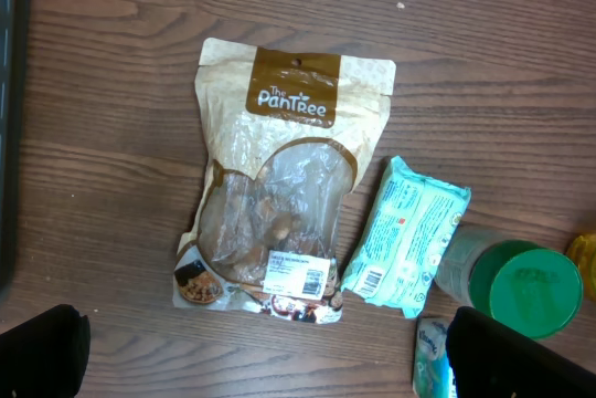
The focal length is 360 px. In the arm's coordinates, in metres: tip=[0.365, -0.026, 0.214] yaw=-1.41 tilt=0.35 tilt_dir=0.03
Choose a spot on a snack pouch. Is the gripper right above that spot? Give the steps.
Snack pouch: at (295, 106)
Spot straight below the gripper: (244, 217)
Offset right in the image ≈ 0.038 m
Offset up in the image ≈ 0.087 m
Image right, in the arm's axes = (cos(yaw), sin(yaw)) = (cos(-1.41), sin(-1.41)) = (0.160, -0.987)
Image up, in the arm's axes = (-sin(yaw), cos(yaw)) = (0.987, 0.160)
Move = offset right × image right + offset up × image up = 0.038 × (0.160, -0.987) + 0.087 × (0.987, 0.160) = (0.092, -0.024) m
Target = tip + move = (0.365, -0.026) + (0.092, -0.024) = (0.457, -0.050) m
Length of the move = √(0.092² + (-0.024)²) = 0.095 m
Lined up (within 0.02 m)? 0.095 ≥ 0.02, so no
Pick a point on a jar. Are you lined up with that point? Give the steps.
Jar: at (503, 275)
Spot straight below the gripper: (244, 217)
Offset right in the image ≈ 0.176 m
Offset up in the image ≈ -0.031 m
Image right, in the arm's axes = (cos(yaw), sin(yaw)) = (cos(-1.41), sin(-1.41)) = (0.160, -0.987)
Image up, in the arm's axes = (-sin(yaw), cos(yaw)) = (0.987, 0.160)
Move = offset right × image right + offset up × image up = 0.176 × (0.160, -0.987) + (-0.031) × (0.987, 0.160) = (-0.002, -0.179) m
Target = tip + move = (0.365, -0.026) + (-0.002, -0.179) = (0.363, -0.205) m
Length of the move = √((-0.002)² + (-0.179)²) = 0.179 m
Lined up (within 0.02 m)? 0.179 ≥ 0.02, so no
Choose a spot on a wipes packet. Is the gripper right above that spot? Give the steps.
Wipes packet: at (433, 379)
Spot straight below the gripper: (244, 217)
Offset right in the image ≈ 0.160 m
Offset up in the image ≈ -0.137 m
Image right, in the arm's axes = (cos(yaw), sin(yaw)) = (cos(-1.41), sin(-1.41)) = (0.160, -0.987)
Image up, in the arm's axes = (-sin(yaw), cos(yaw)) = (0.987, 0.160)
Move = offset right × image right + offset up × image up = 0.160 × (0.160, -0.987) + (-0.137) × (0.987, 0.160) = (-0.110, -0.180) m
Target = tip + move = (0.365, -0.026) + (-0.110, -0.180) = (0.255, -0.206) m
Length of the move = √((-0.110)² + (-0.180)²) = 0.211 m
Lined up (within 0.02 m)? 0.211 ≥ 0.02, so no
